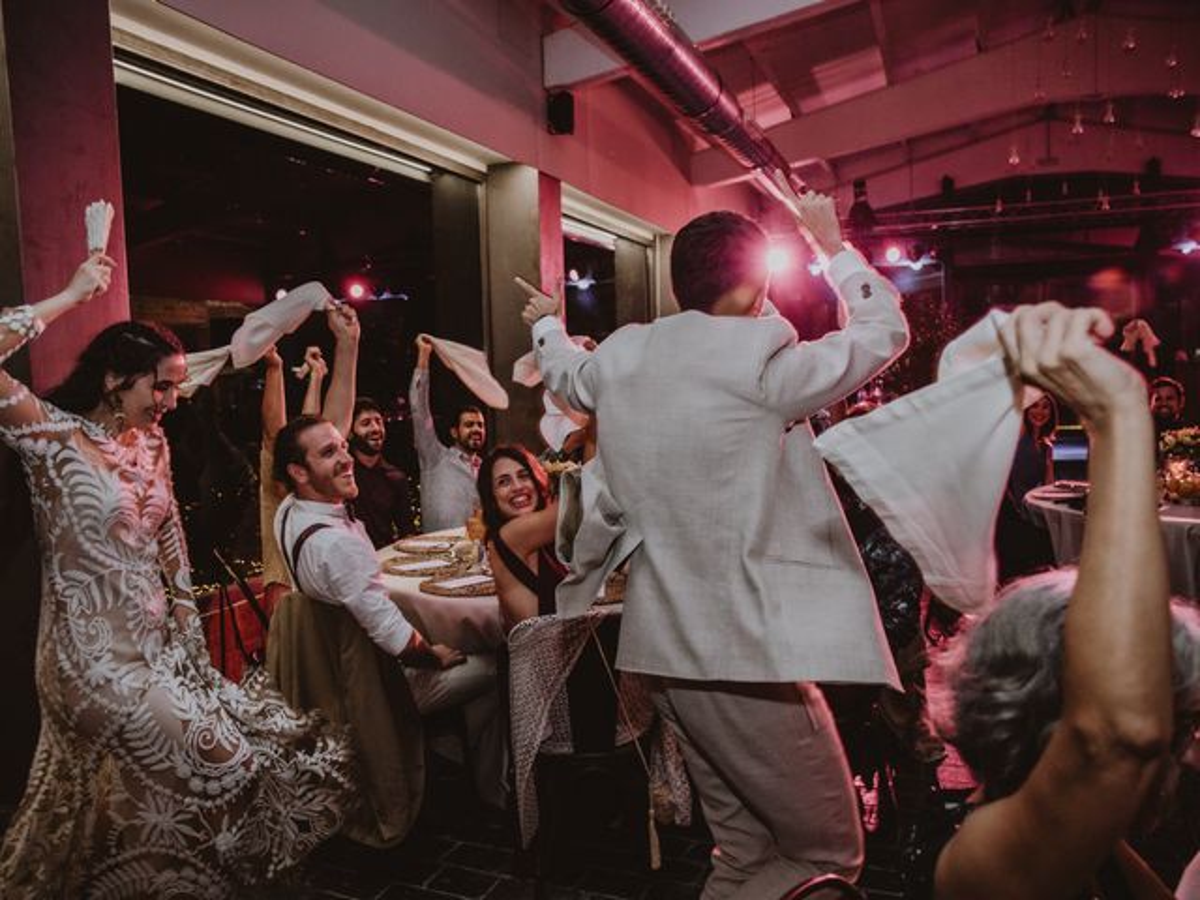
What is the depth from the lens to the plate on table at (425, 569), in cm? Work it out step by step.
Edge pixels: (383, 568), (459, 568)
Physical size parallel to the image plane ≈ 32.9 cm
Size in pixels = 459 - 383 = 76 px
Focal length ≈ 880 px
Distance = focal length * physical size / size in pixels = 880 * 32.9 / 76 = 380.9 cm
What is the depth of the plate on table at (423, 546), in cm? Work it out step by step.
Edge pixels: (393, 545), (452, 546)
Physical size parallel to the image plane ≈ 29.1 cm
Size in pixels = sqrt((452 - 393)^2 + (546 - 545)^2) = 59 px
Distance = focal length * physical size / size in pixels = 880 * 29.1 / 59 = 434.0 cm
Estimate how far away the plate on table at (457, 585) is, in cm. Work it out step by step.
Edge pixels: (420, 589), (494, 584)
Physical size parallel to the image plane ≈ 28.9 cm
Size in pixels = sqrt((494 - 420)^2 + (589 - 584)^2) = 74 px
Distance = focal length * physical size / size in pixels = 880 * 28.9 / 74 = 343.7 cm
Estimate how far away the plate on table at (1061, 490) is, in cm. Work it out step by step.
Edge pixels: (1033, 490), (1087, 492)
Physical size parallel to the image plane ≈ 34.3 cm
Size in pixels = sqrt((1087 - 1033)^2 + (492 - 490)^2) = 54 px
Distance = focal length * physical size / size in pixels = 880 * 34.3 / 54 = 559.0 cm
